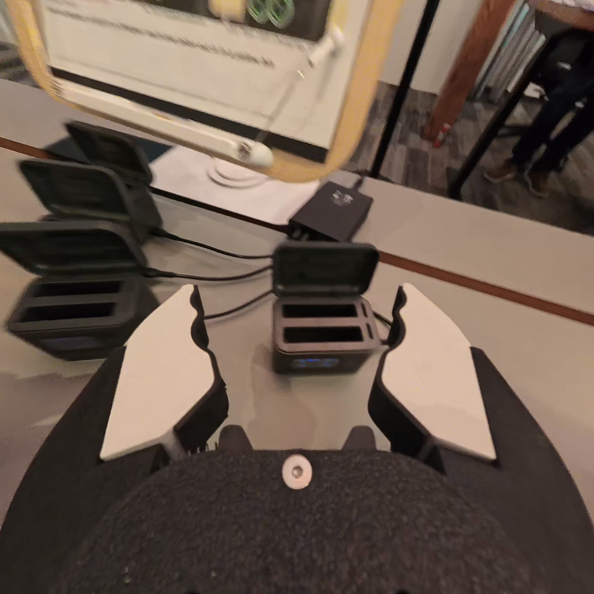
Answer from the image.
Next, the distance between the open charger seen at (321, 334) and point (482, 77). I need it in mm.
about 4286 mm
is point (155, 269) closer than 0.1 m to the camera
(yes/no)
no
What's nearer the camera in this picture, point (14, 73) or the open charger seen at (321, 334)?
the open charger seen at (321, 334)
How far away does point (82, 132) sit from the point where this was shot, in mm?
about 231 mm
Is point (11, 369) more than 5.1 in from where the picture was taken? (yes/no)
yes
